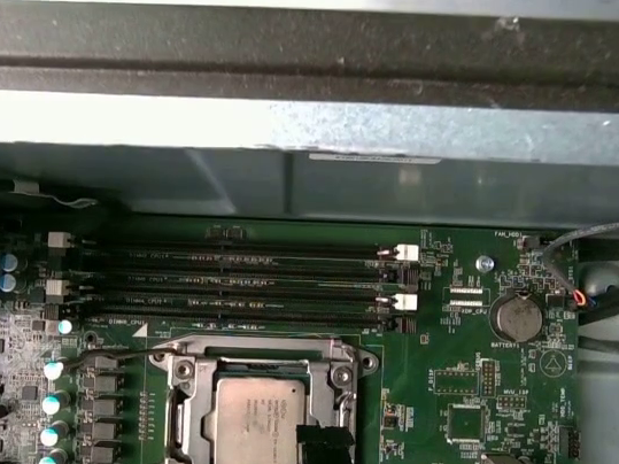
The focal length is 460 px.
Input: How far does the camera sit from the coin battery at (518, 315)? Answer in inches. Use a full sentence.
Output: Looking through the camera, the coin battery at (518, 315) is about 8.0 inches away.
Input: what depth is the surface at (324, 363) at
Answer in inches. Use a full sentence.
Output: The distance from the camera to the surface at (324, 363) is 7.7 inches.
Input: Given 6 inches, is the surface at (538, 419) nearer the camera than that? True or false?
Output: False
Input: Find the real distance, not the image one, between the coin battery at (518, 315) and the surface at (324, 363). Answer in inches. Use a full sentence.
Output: The coin battery at (518, 315) and the surface at (324, 363) sit about 3.5 inches from each other.
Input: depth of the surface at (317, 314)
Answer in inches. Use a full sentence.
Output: The distance between the lens and the surface at (317, 314) is 8.0 inches.
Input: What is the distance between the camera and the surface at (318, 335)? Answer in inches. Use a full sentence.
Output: From where the picture was taken, the surface at (318, 335) is about 8.0 inches away.
